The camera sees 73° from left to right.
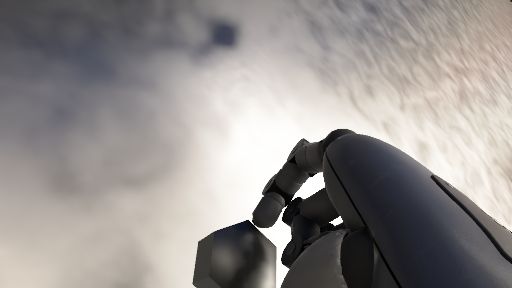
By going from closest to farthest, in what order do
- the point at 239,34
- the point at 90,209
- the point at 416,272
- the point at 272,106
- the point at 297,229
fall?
1. the point at 416,272
2. the point at 297,229
3. the point at 90,209
4. the point at 272,106
5. the point at 239,34

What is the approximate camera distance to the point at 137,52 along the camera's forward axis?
12.88 inches

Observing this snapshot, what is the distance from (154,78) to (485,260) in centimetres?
30.2

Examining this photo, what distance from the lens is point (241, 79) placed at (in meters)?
0.40

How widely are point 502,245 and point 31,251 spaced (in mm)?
235

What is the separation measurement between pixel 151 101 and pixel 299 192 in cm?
17.5

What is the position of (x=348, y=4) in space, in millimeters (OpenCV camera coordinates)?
(185, -279, 697)

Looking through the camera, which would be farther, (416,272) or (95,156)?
(95,156)

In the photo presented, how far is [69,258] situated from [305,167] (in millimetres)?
161

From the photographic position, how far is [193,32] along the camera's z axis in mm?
386

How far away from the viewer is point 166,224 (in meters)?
0.27

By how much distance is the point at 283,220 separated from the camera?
0.592 ft

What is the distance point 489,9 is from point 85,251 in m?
2.25

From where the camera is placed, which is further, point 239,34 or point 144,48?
point 239,34

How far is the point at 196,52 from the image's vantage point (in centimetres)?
37.4

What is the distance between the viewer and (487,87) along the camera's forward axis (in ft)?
3.44

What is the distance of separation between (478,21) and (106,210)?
172.2 centimetres

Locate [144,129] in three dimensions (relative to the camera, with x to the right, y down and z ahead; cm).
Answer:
(-9.4, -1.2, 29.4)

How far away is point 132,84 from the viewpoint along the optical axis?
1.008 ft

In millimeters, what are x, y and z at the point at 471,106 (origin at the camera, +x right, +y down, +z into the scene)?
(536, -93, 865)

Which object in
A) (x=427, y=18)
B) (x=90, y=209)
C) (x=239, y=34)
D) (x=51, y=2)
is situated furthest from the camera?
(x=427, y=18)

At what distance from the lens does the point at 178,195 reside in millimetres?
284

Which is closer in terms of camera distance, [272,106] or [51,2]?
[51,2]
